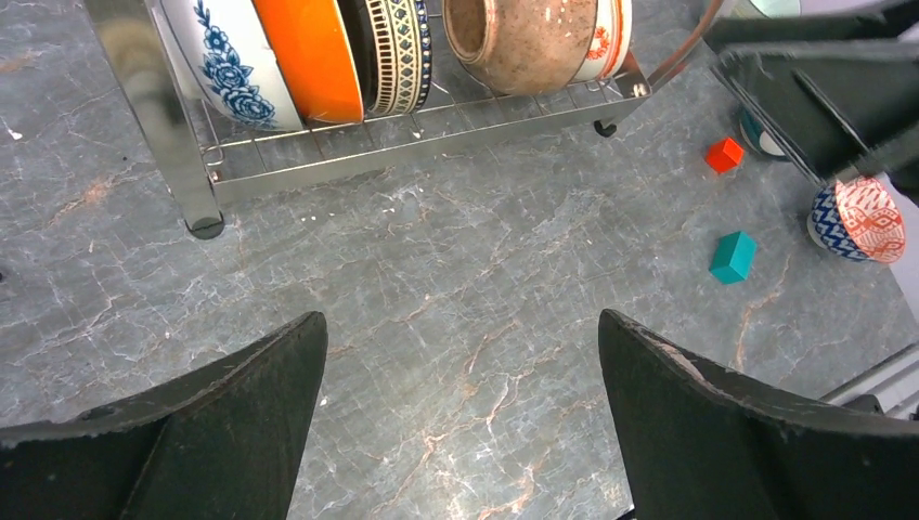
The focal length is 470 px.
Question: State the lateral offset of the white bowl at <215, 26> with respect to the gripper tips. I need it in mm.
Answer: left 118 mm

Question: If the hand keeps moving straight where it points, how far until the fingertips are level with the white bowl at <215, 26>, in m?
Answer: around 0.149 m

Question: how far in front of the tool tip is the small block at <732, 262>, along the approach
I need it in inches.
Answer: around 8.4 in

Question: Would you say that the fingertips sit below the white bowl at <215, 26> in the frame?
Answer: yes

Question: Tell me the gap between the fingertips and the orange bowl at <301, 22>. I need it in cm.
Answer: around 18.3 cm

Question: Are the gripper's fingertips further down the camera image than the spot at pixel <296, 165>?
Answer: yes

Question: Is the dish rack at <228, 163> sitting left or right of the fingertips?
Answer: left

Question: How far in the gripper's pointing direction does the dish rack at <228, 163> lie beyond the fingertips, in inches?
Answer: around 7.4 in

